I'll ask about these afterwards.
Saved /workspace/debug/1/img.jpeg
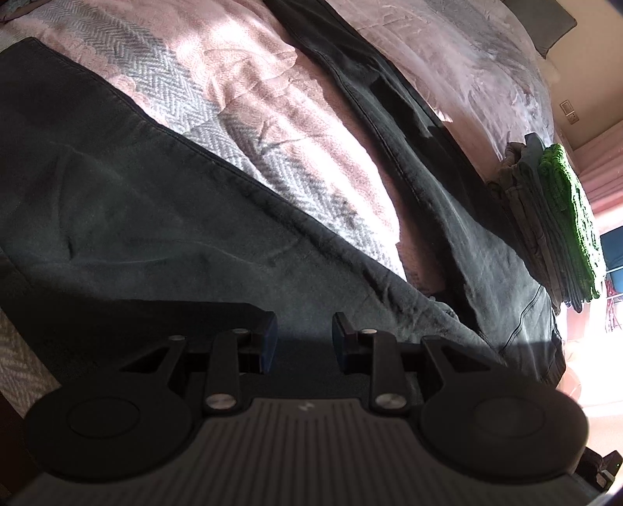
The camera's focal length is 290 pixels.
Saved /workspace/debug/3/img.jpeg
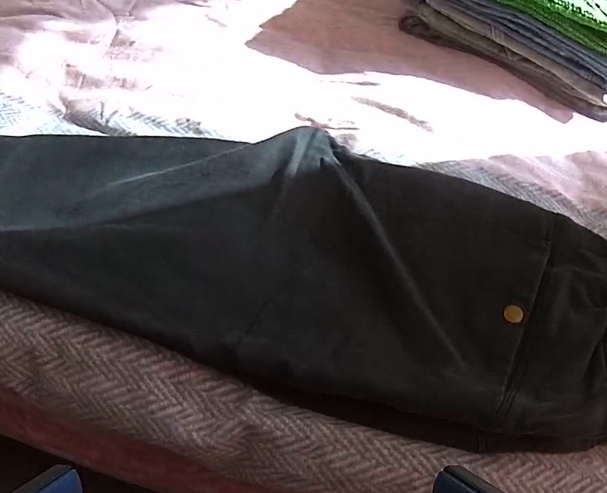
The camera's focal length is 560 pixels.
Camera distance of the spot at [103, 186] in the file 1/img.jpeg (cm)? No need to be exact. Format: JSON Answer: {"result_cm": 15}
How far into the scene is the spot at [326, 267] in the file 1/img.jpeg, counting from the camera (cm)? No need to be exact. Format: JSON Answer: {"result_cm": 21}
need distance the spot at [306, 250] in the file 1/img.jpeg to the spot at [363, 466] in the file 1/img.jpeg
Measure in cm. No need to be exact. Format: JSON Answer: {"result_cm": 17}
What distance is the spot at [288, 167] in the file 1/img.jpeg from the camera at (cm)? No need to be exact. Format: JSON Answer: {"result_cm": 25}
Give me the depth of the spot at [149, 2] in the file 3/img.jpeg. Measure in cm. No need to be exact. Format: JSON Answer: {"result_cm": 71}
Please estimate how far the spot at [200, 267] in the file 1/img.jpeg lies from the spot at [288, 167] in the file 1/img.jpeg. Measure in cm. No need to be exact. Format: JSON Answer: {"result_cm": 13}
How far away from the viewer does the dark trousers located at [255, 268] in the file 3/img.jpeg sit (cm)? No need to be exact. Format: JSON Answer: {"result_cm": 43}
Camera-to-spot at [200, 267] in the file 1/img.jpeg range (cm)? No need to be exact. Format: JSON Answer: {"result_cm": 17}
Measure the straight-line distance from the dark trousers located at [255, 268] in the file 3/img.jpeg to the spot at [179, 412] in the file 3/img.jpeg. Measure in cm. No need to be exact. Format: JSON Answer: {"result_cm": 12}
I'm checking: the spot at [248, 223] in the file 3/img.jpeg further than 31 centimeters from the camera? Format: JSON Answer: {"result": true}
